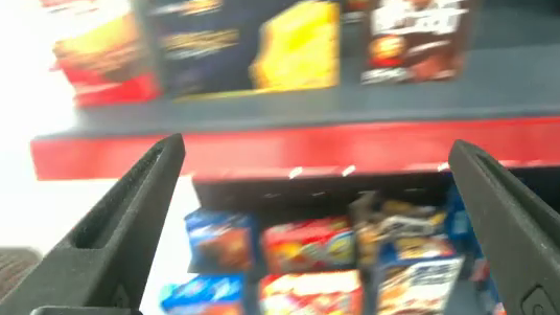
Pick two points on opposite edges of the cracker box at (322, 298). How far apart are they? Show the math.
Actual span ≈ 16.2 cm
Edge pixels: (260, 302), (362, 296)
Apparent span = √((362 - 260)² + (302 - 296)²) = 102 px
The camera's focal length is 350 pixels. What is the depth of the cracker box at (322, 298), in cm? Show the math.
Depth = focal length · actual span / apparent span = 350 · 16.2 / 102 = 55.6 cm
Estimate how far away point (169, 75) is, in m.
0.344
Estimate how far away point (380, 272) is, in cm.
50.8
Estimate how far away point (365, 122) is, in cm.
29.9
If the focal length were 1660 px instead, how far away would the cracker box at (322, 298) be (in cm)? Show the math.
Depth = focal length · actual span / apparent span = 1660 · 16.2 / 102 = 263.6 cm
